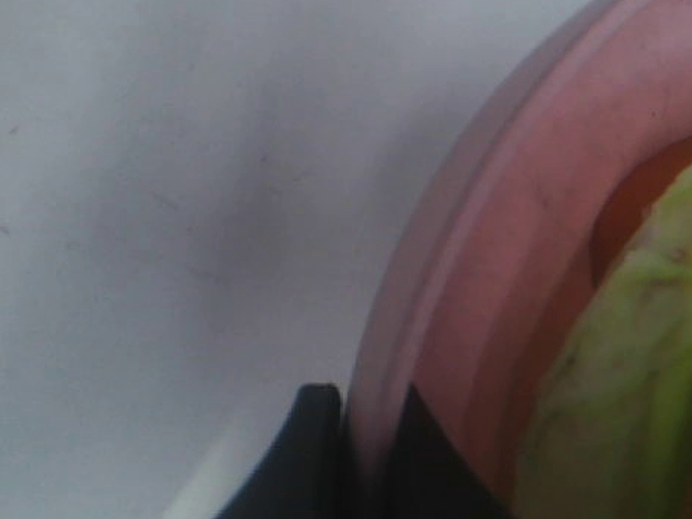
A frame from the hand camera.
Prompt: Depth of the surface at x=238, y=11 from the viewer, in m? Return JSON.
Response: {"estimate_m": 0.222}

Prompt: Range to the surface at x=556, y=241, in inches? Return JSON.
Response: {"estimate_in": 5.4}

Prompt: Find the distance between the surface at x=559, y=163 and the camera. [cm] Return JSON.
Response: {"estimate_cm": 13.4}

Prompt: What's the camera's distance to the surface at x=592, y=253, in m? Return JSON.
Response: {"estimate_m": 0.136}

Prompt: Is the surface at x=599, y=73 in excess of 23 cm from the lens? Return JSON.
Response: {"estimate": false}

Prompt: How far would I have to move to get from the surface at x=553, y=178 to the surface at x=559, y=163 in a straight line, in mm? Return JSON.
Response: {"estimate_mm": 3}

